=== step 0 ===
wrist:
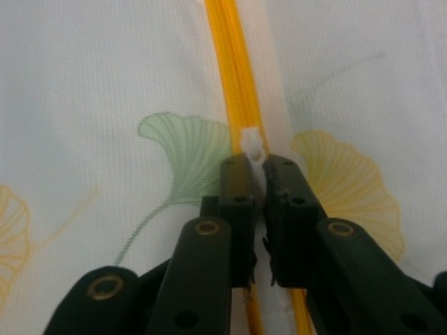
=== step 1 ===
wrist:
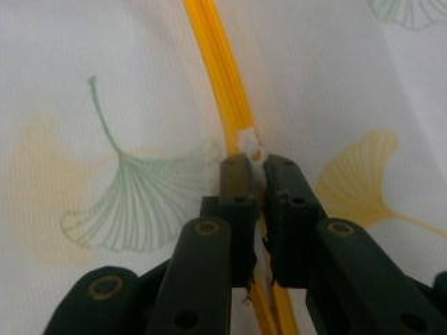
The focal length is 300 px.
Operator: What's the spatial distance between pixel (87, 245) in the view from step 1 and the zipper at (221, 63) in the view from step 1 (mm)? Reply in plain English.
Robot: Estimated: 87 millimeters.
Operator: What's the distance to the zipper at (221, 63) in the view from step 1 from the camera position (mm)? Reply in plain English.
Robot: 112 millimeters or so.
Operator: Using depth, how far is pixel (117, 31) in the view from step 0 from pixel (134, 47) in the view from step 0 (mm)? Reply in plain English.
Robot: Approximately 27 millimeters.
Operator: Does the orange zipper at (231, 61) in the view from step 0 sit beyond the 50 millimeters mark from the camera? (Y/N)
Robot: Y
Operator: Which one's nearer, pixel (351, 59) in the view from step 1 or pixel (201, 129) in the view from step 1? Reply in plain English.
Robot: Looks like pixel (201, 129) in the view from step 1.
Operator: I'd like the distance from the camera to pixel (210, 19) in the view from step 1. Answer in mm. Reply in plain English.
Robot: Roughly 114 millimeters.
